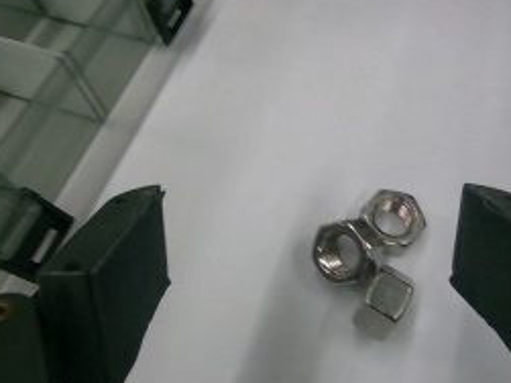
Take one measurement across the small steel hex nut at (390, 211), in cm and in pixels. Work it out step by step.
True size ~ 2.0 cm
Endpoints: (374, 195), (416, 237)
Apparent size = sqrt((416 - 374)**2 + (237 - 195)**2) = 59 px
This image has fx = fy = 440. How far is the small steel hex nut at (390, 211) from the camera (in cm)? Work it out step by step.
Distance = focal length * true size / apparent size = 440 * 2.0 / 59 = 14.9 cm
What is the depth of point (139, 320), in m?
0.08
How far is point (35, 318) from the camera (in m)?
0.06
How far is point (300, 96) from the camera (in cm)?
19.3
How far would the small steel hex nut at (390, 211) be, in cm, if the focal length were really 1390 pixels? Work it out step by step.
Distance = focal length * true size / apparent size = 1390 * 2.0 / 59 = 47.1 cm
